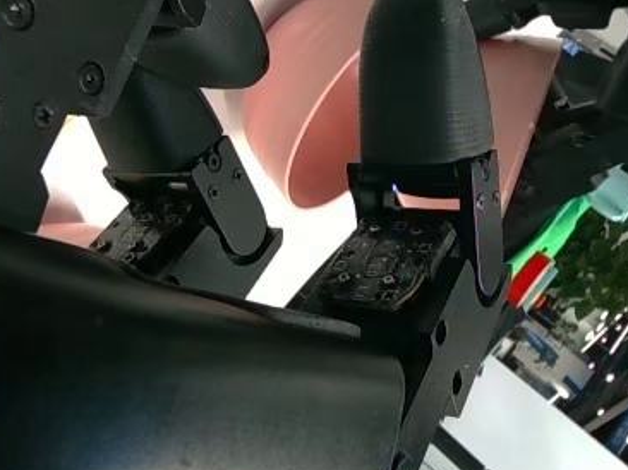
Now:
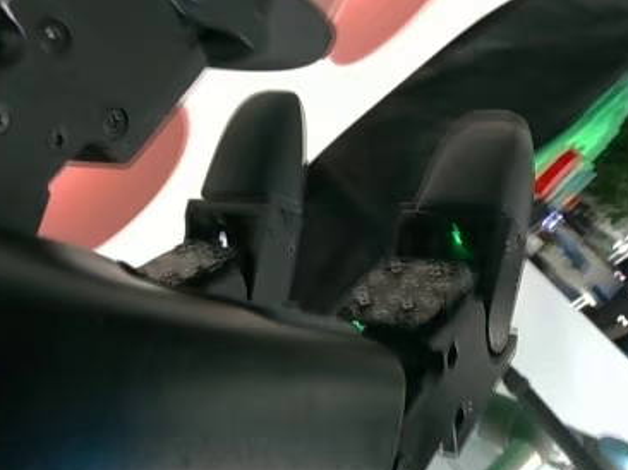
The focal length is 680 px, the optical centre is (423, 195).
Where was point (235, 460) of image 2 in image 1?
on the gripper
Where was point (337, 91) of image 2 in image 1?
[313, 229]
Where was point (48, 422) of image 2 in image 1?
on the gripper
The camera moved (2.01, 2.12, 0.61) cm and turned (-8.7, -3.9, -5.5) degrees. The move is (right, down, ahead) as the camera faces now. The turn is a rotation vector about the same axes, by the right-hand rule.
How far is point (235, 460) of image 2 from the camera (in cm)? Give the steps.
Match in image 1: it moves with the camera, so can't triangulate
Depth ~ 6.3 cm
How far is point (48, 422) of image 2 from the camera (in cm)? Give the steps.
Match in image 1: it moves with the camera, so can't triangulate
Depth ~ 5.0 cm
